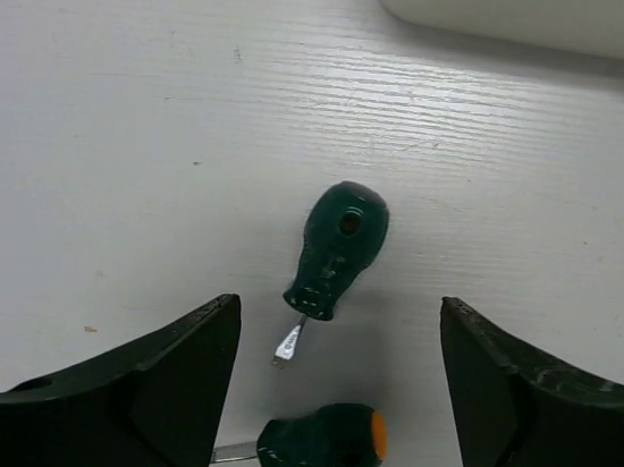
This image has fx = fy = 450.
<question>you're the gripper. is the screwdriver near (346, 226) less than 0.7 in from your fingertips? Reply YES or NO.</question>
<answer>NO</answer>
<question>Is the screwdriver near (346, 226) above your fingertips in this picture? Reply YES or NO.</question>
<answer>YES</answer>
